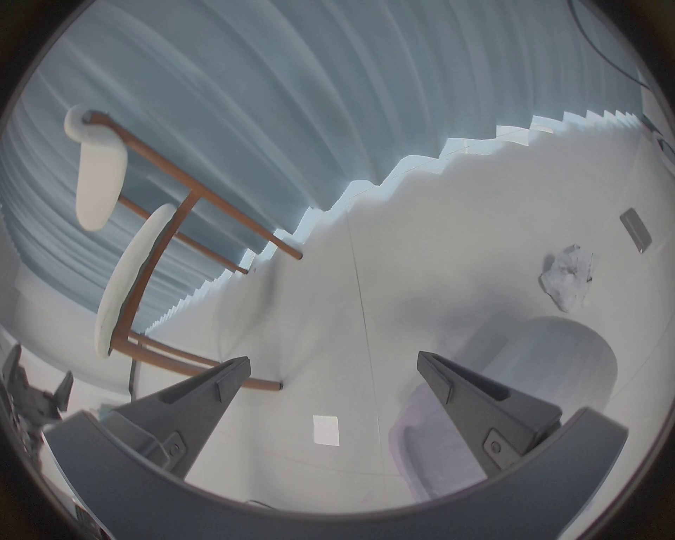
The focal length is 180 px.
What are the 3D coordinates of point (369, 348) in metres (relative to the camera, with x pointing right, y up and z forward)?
(0.073, -0.171, 0.379)

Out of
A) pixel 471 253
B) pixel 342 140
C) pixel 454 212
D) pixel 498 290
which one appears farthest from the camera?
pixel 342 140

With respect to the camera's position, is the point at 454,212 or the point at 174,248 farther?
the point at 174,248

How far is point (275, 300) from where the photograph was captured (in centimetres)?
61.2

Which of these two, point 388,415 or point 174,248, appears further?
point 174,248

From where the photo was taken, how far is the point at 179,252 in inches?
27.14

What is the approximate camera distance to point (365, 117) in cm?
39.4

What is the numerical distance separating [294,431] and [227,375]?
0.471m

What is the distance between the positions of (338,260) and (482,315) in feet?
1.301

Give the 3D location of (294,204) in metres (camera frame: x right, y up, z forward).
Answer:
(-0.161, 0.254, 0.652)

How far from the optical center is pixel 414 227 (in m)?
0.456

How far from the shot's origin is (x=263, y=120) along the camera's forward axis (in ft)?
1.184

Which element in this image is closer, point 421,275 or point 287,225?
point 421,275

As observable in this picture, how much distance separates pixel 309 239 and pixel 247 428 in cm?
68.3

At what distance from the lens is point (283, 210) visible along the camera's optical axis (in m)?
0.637

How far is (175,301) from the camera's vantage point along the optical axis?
1.130 meters

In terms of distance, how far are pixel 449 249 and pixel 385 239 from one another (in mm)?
173

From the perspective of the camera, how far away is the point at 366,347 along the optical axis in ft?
1.262

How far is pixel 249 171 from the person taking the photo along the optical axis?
0.500 m

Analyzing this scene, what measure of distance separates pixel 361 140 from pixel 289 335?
0.586 metres

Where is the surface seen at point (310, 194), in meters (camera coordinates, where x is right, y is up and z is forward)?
(-0.088, 0.255, 0.573)

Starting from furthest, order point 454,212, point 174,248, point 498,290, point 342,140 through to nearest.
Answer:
1. point 174,248
2. point 342,140
3. point 454,212
4. point 498,290

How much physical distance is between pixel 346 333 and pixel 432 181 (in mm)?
510
